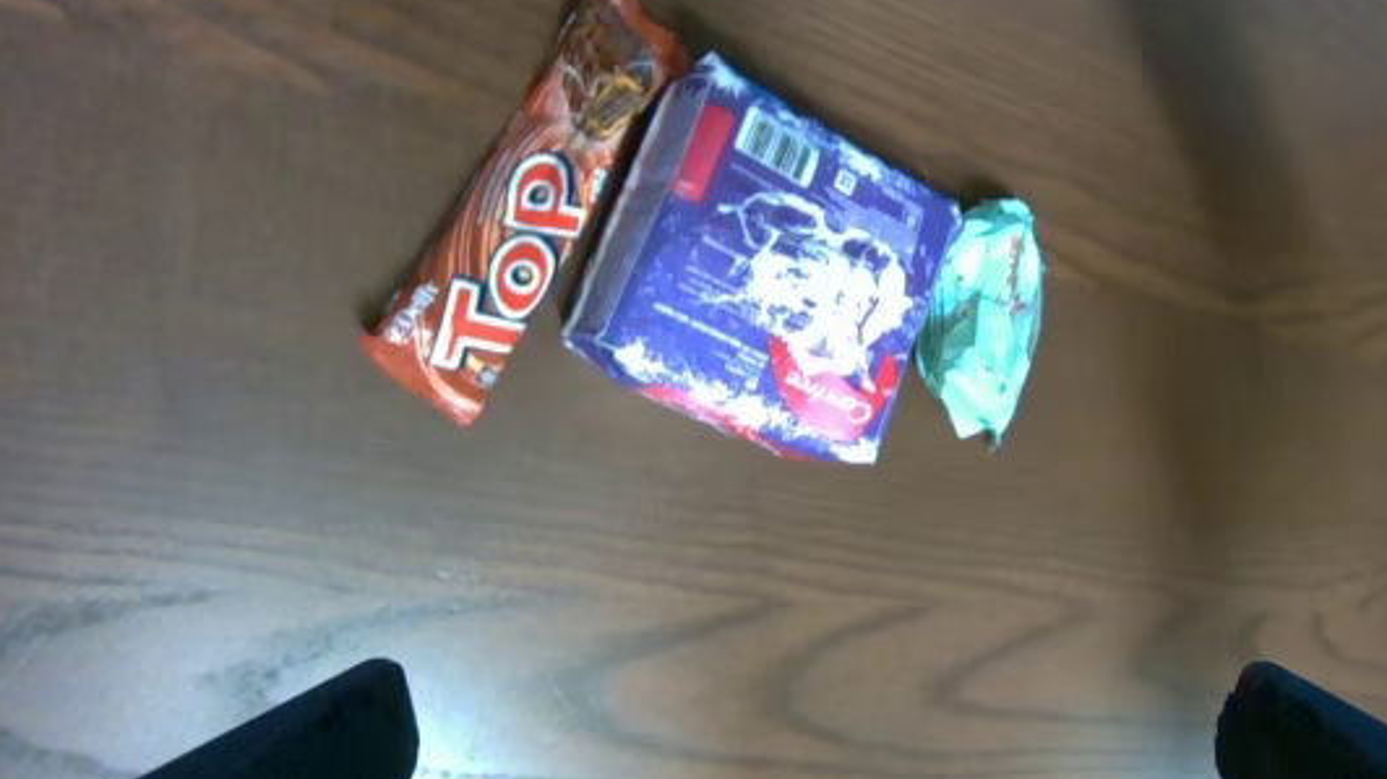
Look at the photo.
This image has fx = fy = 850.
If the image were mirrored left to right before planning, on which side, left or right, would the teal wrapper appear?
left

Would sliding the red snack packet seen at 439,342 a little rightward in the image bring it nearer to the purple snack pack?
yes

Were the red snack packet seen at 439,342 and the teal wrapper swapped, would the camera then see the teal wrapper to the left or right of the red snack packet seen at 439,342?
left

